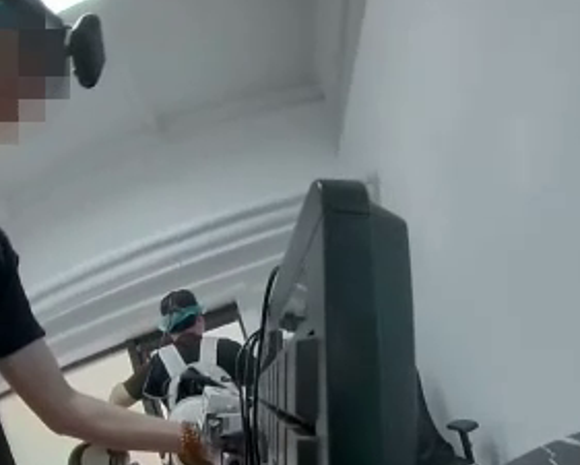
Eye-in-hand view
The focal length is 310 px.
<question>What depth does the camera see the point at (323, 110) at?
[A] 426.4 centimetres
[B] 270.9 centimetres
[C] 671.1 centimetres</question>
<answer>B</answer>
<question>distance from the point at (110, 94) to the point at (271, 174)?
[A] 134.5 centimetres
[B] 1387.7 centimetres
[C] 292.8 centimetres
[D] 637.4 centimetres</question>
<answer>A</answer>
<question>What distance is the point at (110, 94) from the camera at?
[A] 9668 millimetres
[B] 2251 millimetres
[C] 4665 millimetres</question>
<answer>B</answer>
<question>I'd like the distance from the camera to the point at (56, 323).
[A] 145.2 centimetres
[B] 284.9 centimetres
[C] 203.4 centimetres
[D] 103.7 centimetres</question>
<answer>C</answer>
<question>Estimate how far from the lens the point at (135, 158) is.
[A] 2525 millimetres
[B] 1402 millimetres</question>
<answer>A</answer>
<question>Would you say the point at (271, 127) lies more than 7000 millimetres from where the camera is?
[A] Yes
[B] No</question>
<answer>B</answer>
